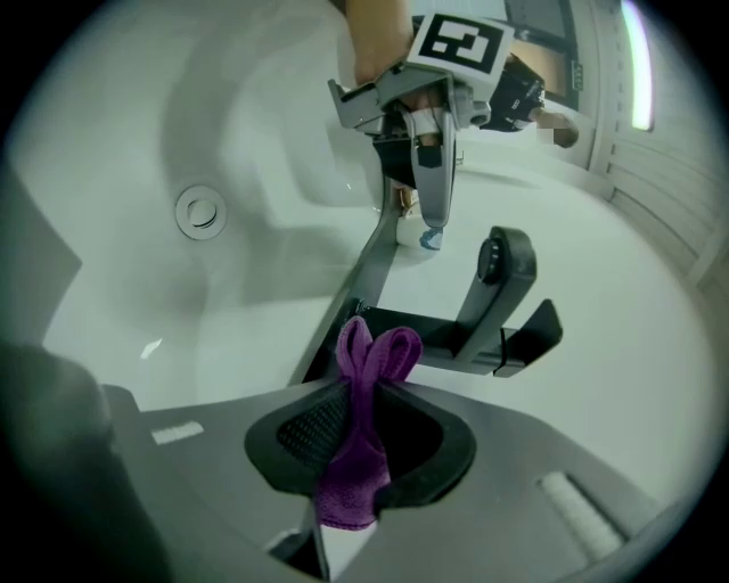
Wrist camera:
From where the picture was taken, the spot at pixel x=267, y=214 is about 19.7 cm away.
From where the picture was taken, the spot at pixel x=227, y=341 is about 13.7 cm away.
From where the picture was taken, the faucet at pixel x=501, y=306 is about 7.6 cm away.
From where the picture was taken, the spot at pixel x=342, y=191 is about 26.9 cm away.
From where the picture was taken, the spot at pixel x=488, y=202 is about 51.6 cm away.
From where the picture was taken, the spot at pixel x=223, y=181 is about 14.7 cm away.
